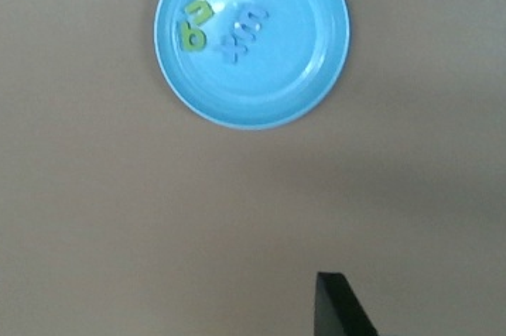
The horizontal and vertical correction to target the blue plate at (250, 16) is 0.076m to the right and 0.110m up.
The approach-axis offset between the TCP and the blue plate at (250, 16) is 0.429m.
